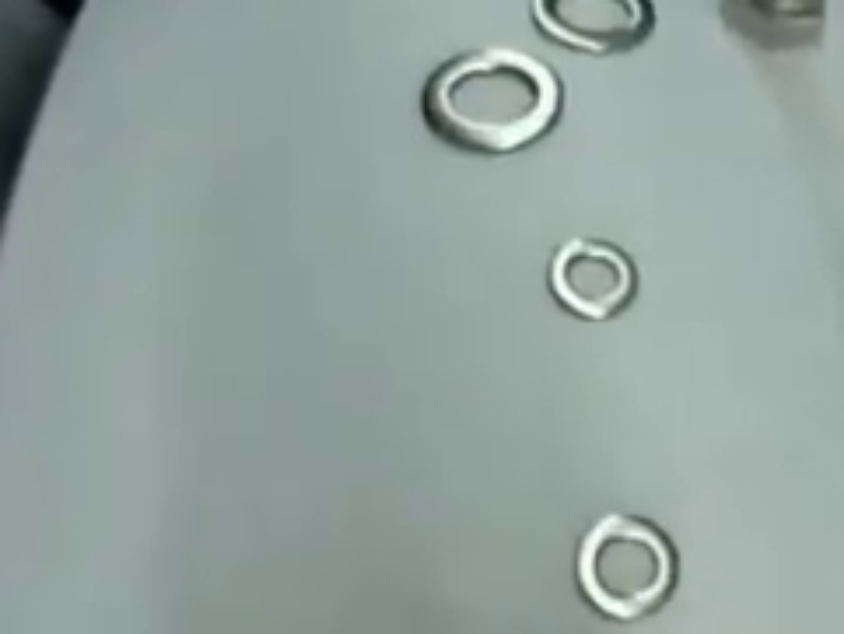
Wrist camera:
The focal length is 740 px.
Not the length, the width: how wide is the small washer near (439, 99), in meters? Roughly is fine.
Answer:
0.03 m.
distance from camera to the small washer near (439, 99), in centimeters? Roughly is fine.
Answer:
18 cm.
